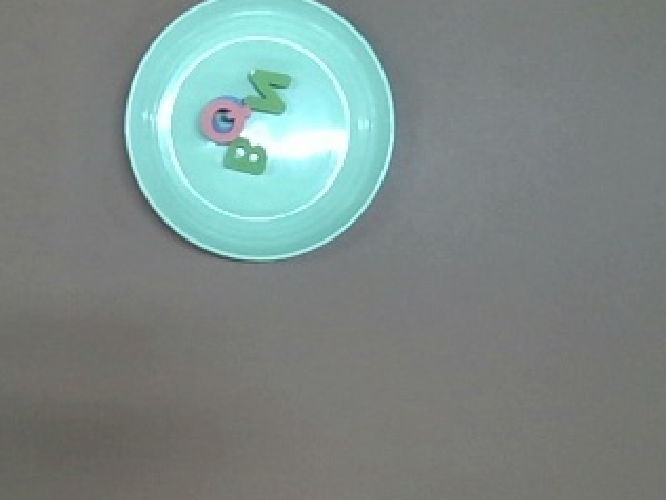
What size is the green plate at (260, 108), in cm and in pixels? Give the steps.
True size ≈ 19.8 cm
Edge pixels: (165, 30), (354, 220)
Size in pixels = √((354 − 165)² + (220 − 30)²) = 268 px
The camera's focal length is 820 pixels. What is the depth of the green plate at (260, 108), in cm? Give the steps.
Distance = focal length × true size ÷ size in pixels = 820 × 19.8 ÷ 268 = 60.6 cm
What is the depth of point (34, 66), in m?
0.622
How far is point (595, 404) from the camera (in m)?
0.640
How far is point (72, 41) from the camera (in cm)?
62.0
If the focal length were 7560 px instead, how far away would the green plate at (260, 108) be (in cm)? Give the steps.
Distance = focal length × true size ÷ size in pixels = 7560 × 19.8 ÷ 268 = 558.5 cm
